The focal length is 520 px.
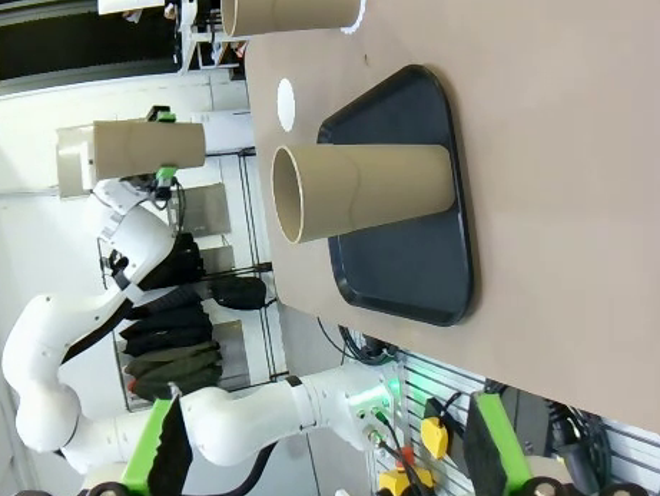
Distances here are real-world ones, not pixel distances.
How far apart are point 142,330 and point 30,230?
1.24 metres

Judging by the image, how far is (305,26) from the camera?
59.8cm

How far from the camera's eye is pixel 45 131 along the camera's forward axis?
12.191 ft

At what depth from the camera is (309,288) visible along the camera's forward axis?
93.7cm

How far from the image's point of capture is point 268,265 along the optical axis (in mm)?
4278

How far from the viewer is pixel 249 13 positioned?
54.0 centimetres

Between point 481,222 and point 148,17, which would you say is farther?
point 148,17

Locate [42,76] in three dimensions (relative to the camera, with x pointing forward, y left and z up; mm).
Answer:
(3724, 2381, 1450)

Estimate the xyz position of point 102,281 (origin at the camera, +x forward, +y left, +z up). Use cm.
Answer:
(392.0, 183.1, -26.2)

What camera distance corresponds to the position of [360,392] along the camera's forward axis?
0.97 m

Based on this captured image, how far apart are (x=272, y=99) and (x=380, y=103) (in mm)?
448

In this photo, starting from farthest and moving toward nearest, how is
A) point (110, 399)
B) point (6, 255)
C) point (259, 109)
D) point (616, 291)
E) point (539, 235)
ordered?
point (110, 399) → point (6, 255) → point (259, 109) → point (539, 235) → point (616, 291)

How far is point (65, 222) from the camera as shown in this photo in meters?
3.80

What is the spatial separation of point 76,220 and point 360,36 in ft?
12.54

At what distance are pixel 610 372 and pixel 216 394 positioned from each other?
0.74m

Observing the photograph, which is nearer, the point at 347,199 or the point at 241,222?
the point at 347,199

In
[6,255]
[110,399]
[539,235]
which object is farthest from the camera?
[110,399]

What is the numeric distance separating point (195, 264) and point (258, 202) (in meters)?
0.78

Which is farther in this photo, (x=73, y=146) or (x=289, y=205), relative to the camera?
(x=73, y=146)

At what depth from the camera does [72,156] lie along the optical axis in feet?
12.42

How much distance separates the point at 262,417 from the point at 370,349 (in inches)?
9.72

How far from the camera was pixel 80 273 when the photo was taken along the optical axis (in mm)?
3851

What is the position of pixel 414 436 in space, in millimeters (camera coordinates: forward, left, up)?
(927, -160, -352)
